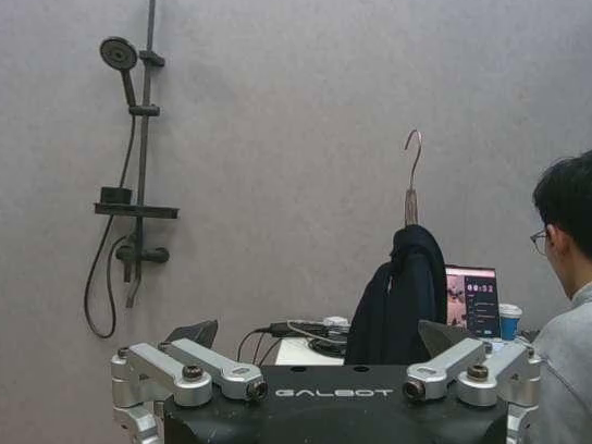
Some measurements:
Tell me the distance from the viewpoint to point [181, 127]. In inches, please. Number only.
62.4

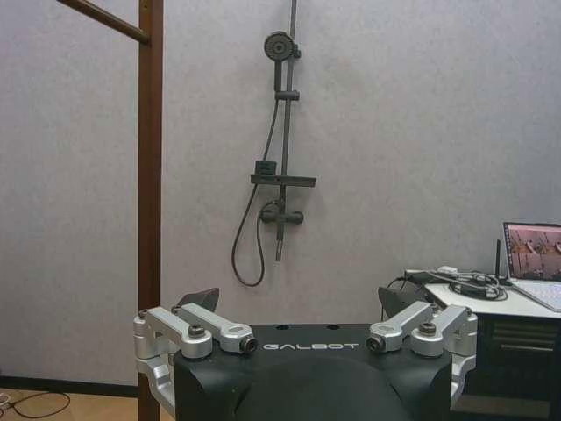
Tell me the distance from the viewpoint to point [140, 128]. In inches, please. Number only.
29.6

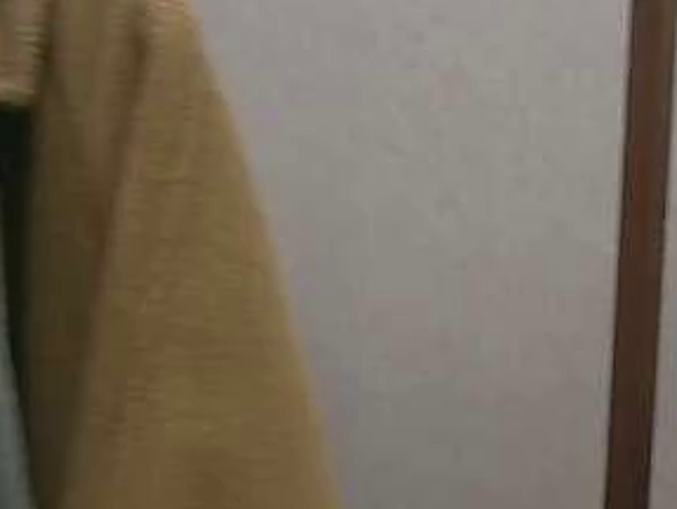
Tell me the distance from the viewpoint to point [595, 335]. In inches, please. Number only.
67.7

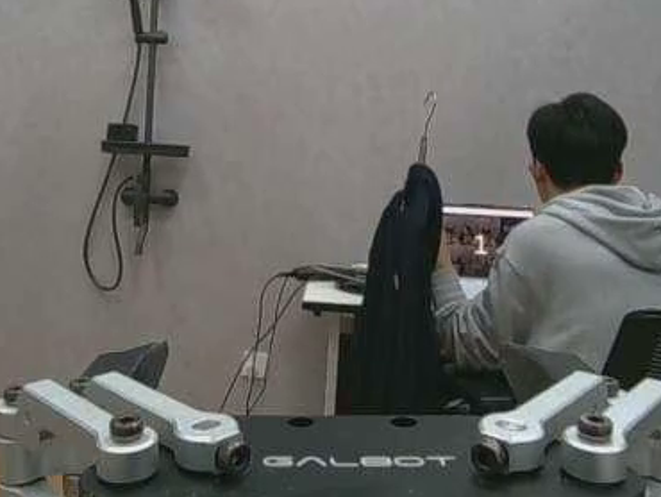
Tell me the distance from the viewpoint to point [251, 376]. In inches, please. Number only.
94.8

